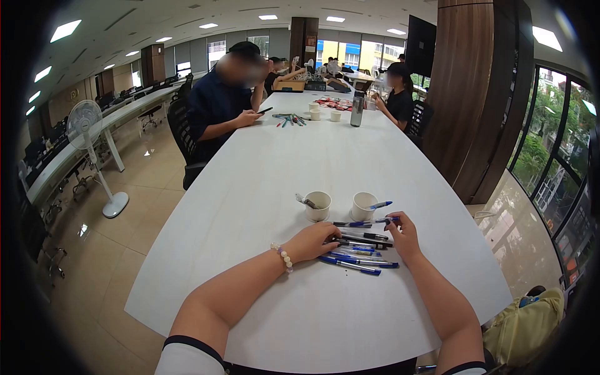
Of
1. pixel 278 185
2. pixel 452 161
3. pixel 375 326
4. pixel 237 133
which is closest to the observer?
pixel 375 326

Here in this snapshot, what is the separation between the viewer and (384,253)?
400mm

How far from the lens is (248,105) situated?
114.6 centimetres

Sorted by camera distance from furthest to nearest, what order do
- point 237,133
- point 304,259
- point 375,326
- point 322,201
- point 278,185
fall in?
point 237,133 → point 278,185 → point 322,201 → point 304,259 → point 375,326

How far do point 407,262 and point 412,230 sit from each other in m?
0.074

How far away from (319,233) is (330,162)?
382 mm

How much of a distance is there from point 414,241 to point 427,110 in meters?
1.637

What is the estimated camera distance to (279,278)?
348mm

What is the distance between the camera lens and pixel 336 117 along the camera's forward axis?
111.5 centimetres

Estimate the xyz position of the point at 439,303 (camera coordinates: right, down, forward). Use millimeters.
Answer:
(252, 250, 243)

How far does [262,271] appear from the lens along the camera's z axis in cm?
30.7

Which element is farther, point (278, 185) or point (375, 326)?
point (278, 185)

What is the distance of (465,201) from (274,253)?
6.473 ft

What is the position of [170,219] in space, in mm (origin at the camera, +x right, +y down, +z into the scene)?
(-389, 128, 427)

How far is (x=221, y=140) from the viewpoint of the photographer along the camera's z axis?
1.191 metres

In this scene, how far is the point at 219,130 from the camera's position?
3.052ft

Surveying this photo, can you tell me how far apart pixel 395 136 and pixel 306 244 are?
2.872ft

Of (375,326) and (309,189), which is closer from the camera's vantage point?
(375,326)

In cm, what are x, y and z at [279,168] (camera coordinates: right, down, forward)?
(-10.5, -1.9, 67.2)

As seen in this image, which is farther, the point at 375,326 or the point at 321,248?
the point at 321,248

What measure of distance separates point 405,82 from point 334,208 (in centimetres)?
130.5

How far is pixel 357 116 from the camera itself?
3.344 ft

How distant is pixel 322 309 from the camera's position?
289 millimetres
